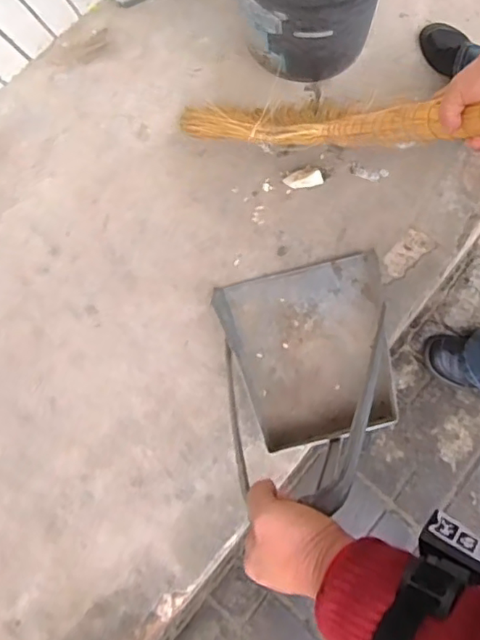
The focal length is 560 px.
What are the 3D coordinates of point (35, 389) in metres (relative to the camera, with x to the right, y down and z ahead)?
(-0.353, 0.104, 1.141)

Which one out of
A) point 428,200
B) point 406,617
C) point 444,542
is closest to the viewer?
point 406,617

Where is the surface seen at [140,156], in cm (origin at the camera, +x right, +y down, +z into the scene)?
(-19.6, -33.6, 113.6)

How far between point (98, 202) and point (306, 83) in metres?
0.482

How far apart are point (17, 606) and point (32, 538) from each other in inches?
4.07

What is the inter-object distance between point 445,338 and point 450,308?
7.3cm

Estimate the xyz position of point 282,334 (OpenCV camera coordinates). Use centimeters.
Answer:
(8.6, 1.7, 108.4)

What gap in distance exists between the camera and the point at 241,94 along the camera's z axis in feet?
3.746

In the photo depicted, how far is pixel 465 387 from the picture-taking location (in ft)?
3.827

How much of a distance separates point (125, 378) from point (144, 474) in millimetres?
168

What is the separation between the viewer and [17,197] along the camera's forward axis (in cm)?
116.0

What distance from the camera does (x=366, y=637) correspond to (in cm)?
37.8

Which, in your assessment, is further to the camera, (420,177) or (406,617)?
(420,177)

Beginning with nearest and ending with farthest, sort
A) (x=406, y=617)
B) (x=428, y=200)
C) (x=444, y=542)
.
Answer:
1. (x=406, y=617)
2. (x=444, y=542)
3. (x=428, y=200)

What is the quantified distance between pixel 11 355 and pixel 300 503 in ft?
2.728

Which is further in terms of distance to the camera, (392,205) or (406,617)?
(392,205)

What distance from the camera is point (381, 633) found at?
0.370 meters

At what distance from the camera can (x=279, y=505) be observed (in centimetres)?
45.5

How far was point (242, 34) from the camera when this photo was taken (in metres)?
1.131

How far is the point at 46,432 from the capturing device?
1134 millimetres

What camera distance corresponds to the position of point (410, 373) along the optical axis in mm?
1190

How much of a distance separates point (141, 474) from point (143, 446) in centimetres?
5.0
